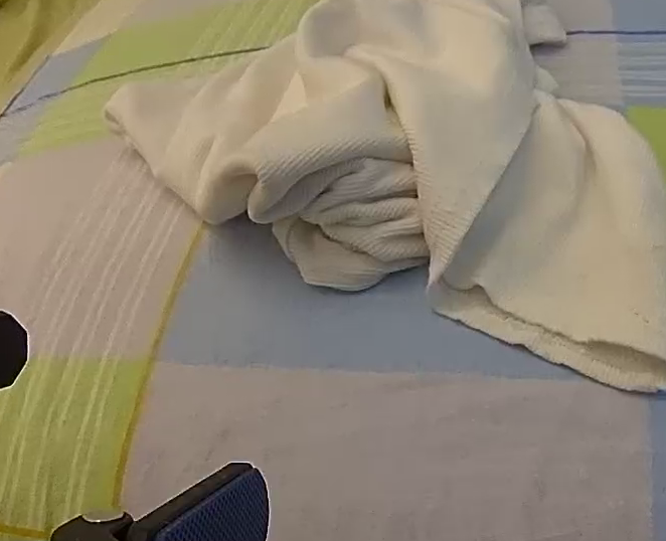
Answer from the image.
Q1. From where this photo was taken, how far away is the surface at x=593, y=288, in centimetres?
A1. 22.4

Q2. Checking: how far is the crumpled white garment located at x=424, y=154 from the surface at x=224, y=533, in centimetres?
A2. 15.6

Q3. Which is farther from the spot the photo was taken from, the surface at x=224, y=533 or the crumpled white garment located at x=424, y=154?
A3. crumpled white garment located at x=424, y=154

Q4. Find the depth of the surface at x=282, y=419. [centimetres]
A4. 24.0

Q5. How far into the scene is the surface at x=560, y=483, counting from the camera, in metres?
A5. 0.200

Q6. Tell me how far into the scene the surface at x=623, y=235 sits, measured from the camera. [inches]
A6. 9.0

